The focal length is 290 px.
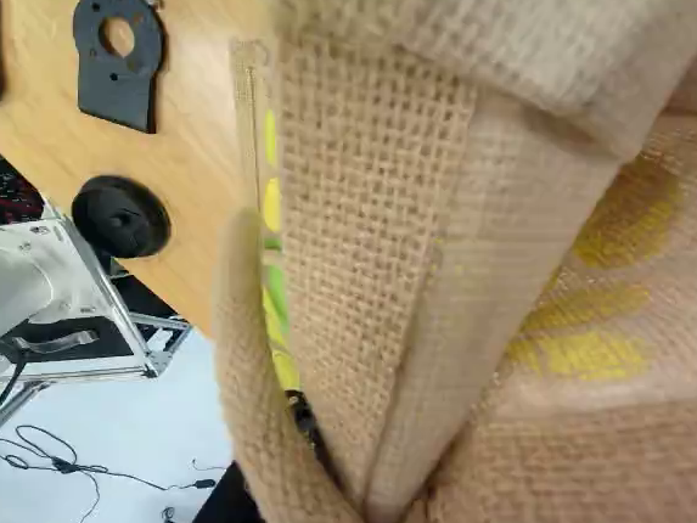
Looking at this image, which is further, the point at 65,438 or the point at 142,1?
the point at 65,438

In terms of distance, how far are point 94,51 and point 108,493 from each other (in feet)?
8.523

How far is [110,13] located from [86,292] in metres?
0.460

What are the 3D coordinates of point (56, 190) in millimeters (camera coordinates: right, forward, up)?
(-308, 323, 75)

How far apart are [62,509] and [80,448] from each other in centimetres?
80.1

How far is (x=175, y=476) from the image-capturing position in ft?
5.698

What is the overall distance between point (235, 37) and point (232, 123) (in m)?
0.069

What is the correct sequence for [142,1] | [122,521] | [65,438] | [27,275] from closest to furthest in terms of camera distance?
[142,1], [27,275], [65,438], [122,521]

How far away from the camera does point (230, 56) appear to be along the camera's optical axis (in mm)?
272

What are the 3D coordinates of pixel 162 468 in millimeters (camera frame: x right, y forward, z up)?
(-1096, 1701, -1225)

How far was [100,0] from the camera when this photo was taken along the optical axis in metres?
0.247

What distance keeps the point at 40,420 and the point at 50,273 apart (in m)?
1.704

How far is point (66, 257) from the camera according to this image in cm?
49.7

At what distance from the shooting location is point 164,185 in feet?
1.055

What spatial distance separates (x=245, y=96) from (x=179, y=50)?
0.062m

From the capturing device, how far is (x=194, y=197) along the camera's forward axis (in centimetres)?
32.8

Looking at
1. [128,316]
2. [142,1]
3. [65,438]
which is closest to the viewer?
[142,1]

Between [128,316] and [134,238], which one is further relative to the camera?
[128,316]

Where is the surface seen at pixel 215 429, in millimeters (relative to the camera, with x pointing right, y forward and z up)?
(-712, 1561, -908)

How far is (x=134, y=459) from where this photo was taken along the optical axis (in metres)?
1.658

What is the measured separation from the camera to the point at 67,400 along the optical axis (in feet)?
4.775

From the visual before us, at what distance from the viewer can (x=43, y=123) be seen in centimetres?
29.5

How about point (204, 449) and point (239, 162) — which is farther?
point (204, 449)
